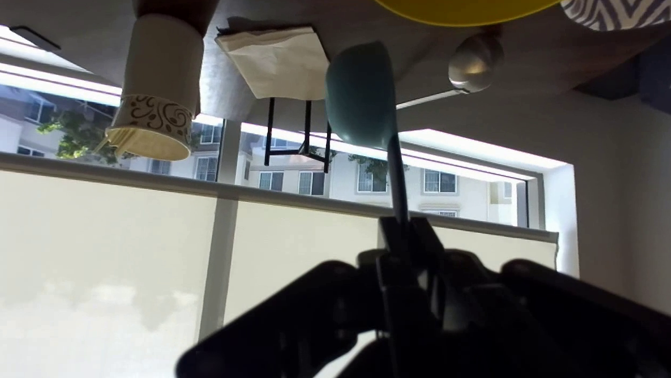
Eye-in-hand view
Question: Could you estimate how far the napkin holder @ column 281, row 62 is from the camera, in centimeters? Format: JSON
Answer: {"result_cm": 54.8}

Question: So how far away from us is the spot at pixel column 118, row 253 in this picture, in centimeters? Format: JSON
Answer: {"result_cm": 104.9}

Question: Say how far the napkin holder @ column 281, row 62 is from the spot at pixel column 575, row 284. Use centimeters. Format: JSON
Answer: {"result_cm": 50.2}

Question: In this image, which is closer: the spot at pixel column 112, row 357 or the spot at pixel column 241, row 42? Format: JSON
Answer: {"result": "spot at pixel column 241, row 42"}

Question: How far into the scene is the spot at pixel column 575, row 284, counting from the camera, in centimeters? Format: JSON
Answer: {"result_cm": 11.2}

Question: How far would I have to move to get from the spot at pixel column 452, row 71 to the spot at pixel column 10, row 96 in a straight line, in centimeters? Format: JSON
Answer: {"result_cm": 153.4}

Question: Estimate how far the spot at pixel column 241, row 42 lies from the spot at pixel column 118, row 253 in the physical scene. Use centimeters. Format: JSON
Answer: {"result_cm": 79.5}

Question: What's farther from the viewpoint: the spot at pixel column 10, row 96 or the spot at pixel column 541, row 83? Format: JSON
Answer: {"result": "spot at pixel column 10, row 96"}

